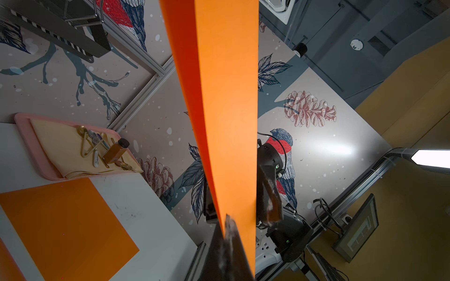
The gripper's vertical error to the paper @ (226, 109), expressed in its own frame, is 6 cm up.
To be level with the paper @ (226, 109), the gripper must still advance 1 cm.
